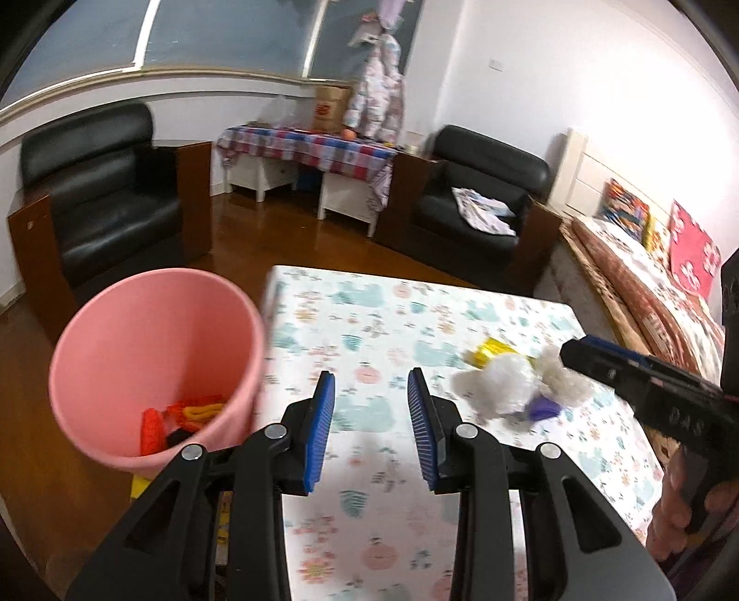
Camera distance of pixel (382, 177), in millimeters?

Approximately 1390 millimeters.

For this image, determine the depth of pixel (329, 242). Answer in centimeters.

Around 154.5 centimeters.

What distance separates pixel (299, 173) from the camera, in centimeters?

209.9 centimeters or so.

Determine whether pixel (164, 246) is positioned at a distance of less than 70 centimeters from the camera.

No.

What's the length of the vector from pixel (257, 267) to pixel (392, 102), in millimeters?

Looks like 1407 millimeters.

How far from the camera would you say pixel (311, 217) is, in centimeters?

175.7 centimeters or so.

